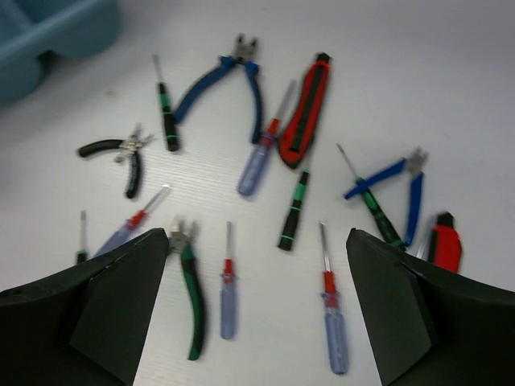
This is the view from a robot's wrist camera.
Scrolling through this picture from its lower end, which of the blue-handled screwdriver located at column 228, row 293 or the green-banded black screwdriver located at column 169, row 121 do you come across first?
the blue-handled screwdriver
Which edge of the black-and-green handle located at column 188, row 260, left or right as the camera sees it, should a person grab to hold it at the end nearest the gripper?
right
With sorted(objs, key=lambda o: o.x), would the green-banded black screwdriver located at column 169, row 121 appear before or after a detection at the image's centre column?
before
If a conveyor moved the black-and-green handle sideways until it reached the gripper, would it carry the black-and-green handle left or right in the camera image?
right
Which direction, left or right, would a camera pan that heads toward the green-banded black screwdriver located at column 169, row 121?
left
